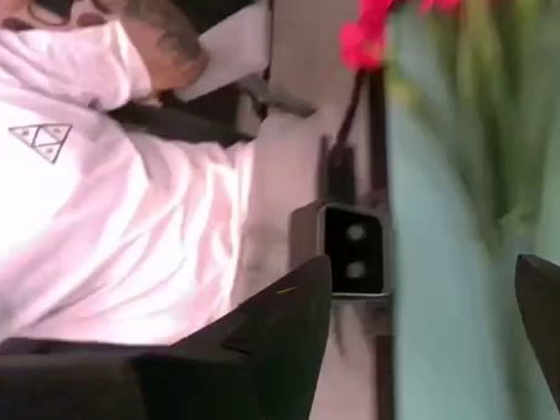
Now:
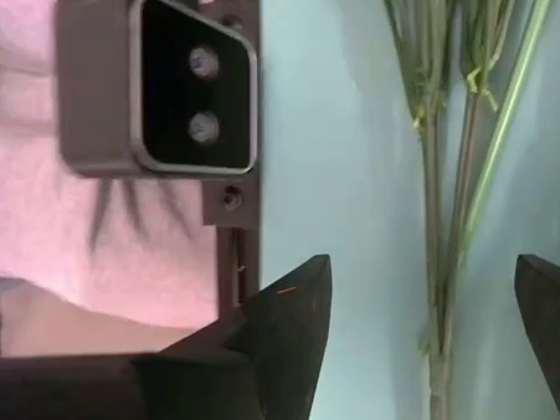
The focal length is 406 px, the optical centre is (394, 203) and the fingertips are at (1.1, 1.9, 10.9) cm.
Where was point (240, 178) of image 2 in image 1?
[383, 303]
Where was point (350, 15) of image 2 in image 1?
[445, 193]
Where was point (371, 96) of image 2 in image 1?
[462, 242]
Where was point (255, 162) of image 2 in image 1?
[390, 290]
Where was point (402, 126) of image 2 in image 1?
[479, 254]
